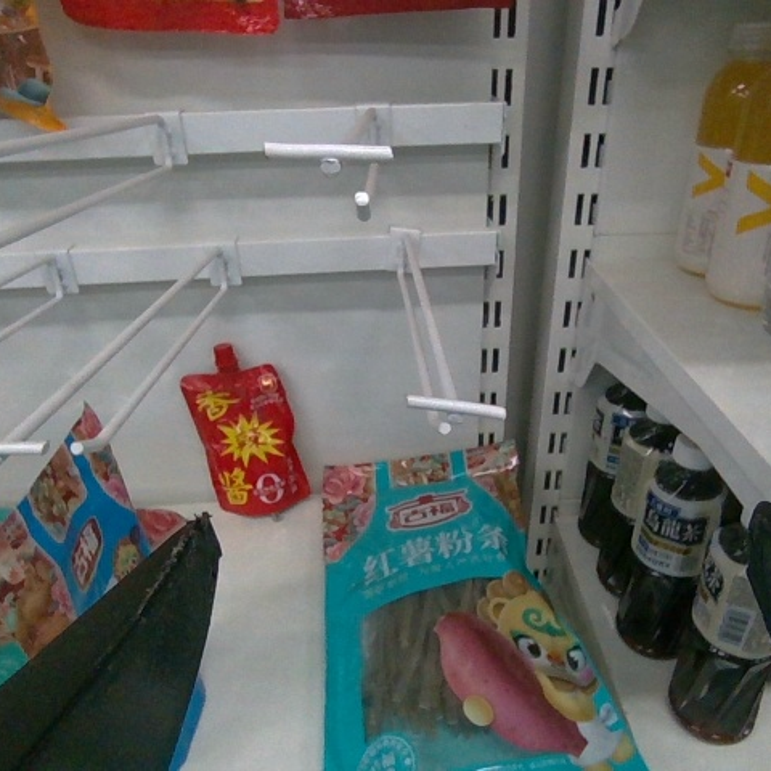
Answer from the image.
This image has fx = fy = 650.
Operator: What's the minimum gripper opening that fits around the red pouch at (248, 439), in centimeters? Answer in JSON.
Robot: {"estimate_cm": 8.9}
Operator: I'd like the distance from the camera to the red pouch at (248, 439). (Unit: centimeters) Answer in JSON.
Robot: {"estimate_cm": 61.8}
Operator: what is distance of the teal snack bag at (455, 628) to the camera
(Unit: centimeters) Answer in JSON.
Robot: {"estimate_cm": 46.5}
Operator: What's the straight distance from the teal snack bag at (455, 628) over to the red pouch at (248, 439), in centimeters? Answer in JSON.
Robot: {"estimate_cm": 27.6}
